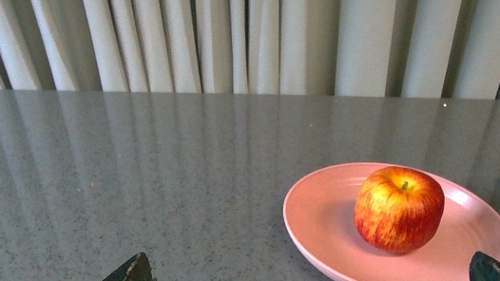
For the apple to come late in a sideways sweep across the picture, which side should the sweep start on, left or right?
Left.
Which direction, left or right, would you tug the apple to get it nearer the middle of the image?
Left.
